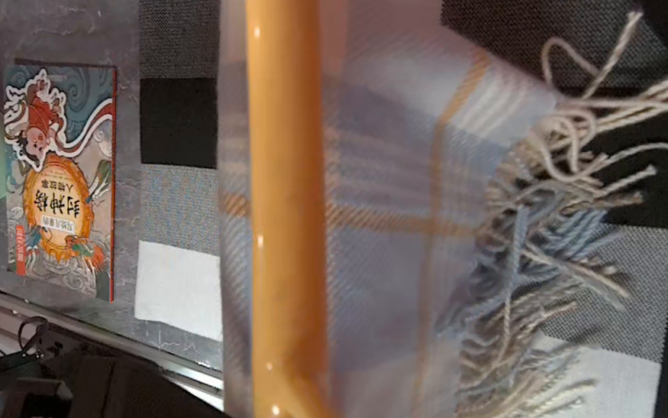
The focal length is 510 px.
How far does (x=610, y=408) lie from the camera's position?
0.339 meters

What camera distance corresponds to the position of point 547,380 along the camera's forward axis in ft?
1.166

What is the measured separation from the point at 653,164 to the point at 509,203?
0.081m

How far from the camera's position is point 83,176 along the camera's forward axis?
0.541 metres

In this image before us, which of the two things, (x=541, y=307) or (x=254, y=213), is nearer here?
(x=254, y=213)

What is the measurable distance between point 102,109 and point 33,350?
0.298 metres

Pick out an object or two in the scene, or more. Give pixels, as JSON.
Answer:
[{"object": "hanger", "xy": [279, 128]}]

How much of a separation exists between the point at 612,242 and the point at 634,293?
0.031 meters

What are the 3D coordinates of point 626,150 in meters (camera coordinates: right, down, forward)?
(0.171, -0.030, 0.327)

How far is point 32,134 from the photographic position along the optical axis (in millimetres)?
566

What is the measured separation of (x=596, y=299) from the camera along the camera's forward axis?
1.121 ft

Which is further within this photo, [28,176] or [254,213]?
[28,176]

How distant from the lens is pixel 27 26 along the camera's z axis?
0.570 metres

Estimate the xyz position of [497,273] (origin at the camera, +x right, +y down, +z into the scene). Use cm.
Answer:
(10.6, 4.2, 34.9)

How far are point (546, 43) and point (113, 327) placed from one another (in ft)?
1.573

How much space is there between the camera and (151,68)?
19.06 inches

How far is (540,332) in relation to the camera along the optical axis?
358 millimetres

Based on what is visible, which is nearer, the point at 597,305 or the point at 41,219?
the point at 597,305
